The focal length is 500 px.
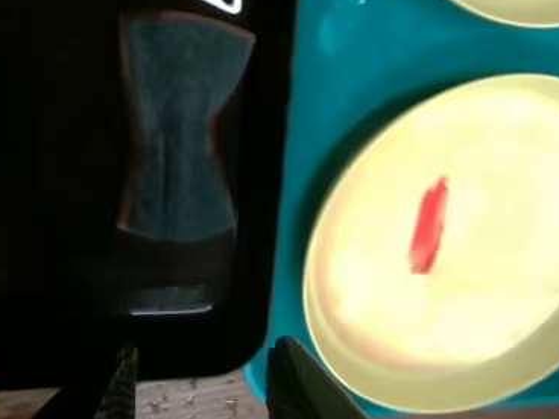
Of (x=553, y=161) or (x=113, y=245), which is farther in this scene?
(x=553, y=161)

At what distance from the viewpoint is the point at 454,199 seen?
0.881 feet

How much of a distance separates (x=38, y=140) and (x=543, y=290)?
28.3 centimetres

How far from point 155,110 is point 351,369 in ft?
0.580

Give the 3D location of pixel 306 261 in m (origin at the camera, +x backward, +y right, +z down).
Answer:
(-0.240, 0.012, 0.025)

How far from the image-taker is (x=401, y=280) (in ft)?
0.909

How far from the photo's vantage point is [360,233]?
0.849ft

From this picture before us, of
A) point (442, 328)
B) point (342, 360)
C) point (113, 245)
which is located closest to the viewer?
point (113, 245)

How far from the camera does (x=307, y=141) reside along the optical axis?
0.775 feet

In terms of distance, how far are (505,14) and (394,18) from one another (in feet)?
0.153

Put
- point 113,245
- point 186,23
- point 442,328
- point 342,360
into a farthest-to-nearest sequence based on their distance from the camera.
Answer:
point 442,328 → point 342,360 → point 113,245 → point 186,23

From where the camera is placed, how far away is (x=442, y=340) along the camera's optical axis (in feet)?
0.985

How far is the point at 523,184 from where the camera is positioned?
0.276 metres

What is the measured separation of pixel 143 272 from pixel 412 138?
0.476 ft

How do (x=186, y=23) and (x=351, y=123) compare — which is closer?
(x=186, y=23)

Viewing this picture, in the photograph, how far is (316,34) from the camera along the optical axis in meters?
0.219

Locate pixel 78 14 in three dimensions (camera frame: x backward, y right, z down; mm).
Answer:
(-187, -82, -80)

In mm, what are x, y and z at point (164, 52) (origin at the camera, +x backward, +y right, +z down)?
(-177, -43, -59)

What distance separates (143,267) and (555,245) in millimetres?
224

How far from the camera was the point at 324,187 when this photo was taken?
24.8 cm

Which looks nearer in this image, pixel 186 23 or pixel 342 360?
pixel 186 23

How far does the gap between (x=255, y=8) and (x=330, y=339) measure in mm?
170

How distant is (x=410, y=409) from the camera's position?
0.956ft
